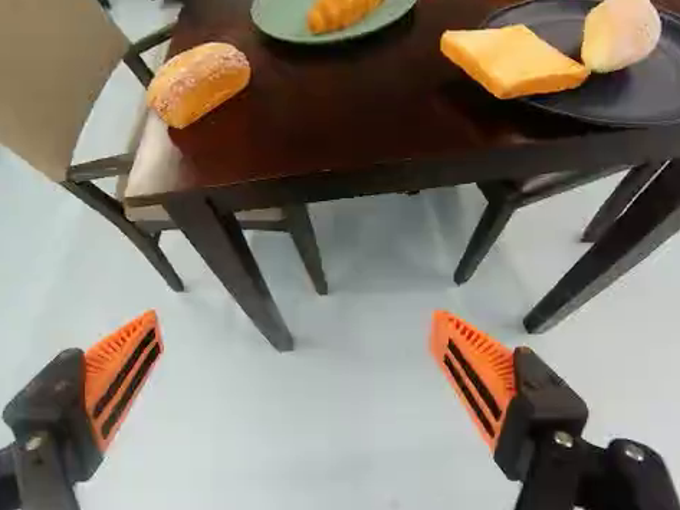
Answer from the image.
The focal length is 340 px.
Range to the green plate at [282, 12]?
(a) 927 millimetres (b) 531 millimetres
(b)
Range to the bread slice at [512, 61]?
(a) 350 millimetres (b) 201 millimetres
(a)
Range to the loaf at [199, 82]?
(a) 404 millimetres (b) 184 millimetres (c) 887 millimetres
(a)
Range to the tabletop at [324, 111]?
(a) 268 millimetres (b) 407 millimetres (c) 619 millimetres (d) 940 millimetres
(b)
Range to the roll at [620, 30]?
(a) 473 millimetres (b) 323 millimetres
(b)
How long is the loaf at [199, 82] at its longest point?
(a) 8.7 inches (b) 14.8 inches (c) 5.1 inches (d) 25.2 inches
(c)
